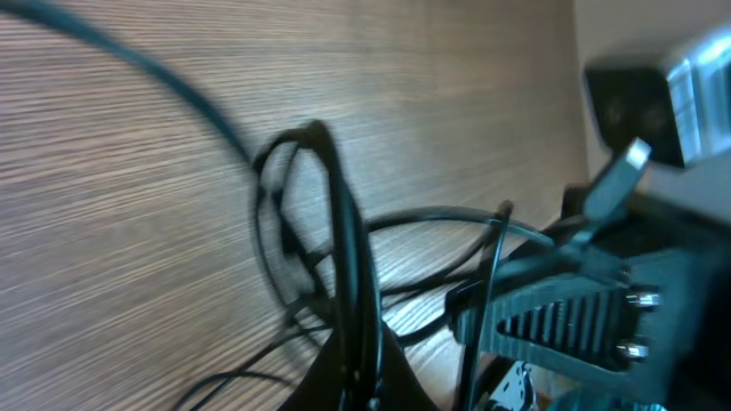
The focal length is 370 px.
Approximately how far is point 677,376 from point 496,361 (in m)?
0.374

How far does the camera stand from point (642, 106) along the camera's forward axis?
0.128 metres

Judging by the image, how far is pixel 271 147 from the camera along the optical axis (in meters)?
0.264

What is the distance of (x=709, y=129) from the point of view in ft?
0.382

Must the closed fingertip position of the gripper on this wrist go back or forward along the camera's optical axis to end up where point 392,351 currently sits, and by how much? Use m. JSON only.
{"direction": "back", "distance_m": 0.022}

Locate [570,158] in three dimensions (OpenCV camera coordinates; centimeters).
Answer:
(37.2, -8.9, 67.2)

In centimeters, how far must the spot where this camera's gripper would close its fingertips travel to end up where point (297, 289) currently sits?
19.3

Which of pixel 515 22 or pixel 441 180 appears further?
pixel 515 22

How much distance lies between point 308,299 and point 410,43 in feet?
0.860

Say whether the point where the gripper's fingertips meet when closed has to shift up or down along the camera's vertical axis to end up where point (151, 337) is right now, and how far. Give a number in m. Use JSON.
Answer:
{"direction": "down", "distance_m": 0.042}

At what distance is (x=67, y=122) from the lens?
18.6 cm

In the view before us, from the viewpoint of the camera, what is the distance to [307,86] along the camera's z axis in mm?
284

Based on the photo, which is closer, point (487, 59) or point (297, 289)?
point (297, 289)

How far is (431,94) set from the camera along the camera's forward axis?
388 millimetres

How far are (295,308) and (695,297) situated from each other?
23.1 centimetres

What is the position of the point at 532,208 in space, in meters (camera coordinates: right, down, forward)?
(0.253, 0.002, 0.563)

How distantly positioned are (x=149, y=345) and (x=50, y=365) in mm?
43

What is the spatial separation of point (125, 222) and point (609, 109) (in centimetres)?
24.0

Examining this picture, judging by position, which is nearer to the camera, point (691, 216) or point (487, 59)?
point (691, 216)

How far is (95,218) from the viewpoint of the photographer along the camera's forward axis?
194 mm

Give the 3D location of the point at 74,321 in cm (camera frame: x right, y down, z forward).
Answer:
(-15.0, 5.9, 18.8)

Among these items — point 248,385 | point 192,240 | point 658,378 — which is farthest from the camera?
point 248,385

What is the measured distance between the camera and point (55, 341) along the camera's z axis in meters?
0.183

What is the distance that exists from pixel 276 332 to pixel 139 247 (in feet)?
0.363

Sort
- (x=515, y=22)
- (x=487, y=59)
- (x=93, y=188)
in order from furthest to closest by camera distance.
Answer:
(x=515, y=22), (x=487, y=59), (x=93, y=188)

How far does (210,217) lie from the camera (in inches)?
9.24

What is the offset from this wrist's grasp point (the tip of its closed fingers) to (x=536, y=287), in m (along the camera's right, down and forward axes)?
(0.059, -0.006, 0.030)
